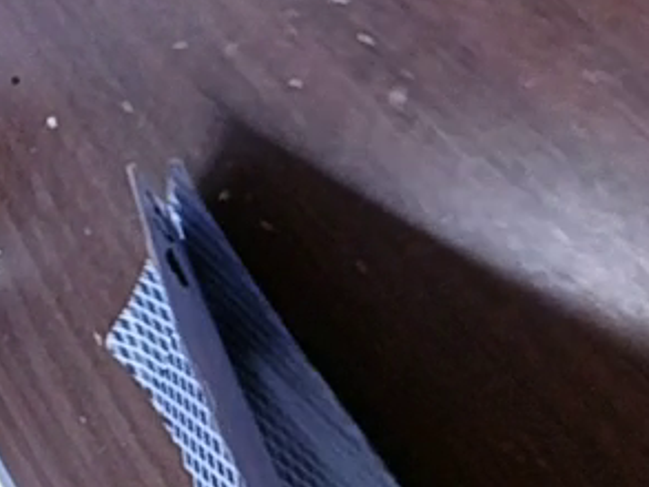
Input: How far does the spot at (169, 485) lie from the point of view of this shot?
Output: The estimated depth of the spot at (169, 485) from the camera is 158 millimeters.
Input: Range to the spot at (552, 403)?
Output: The distance from the camera to the spot at (552, 403) comes out to 83 millimeters.
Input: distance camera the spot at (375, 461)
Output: The camera sees the spot at (375, 461) at a depth of 103 millimeters.
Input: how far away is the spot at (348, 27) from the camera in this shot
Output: In camera coordinates, the spot at (348, 27) has a depth of 89 millimeters.
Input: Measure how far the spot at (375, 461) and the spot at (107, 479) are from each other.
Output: The 3D distance between the spot at (375, 461) and the spot at (107, 479) comes to 106 millimeters.
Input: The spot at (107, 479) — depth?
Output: Measured from the camera, the spot at (107, 479) is 183 millimeters away.
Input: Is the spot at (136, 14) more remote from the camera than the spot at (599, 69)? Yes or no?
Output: Yes
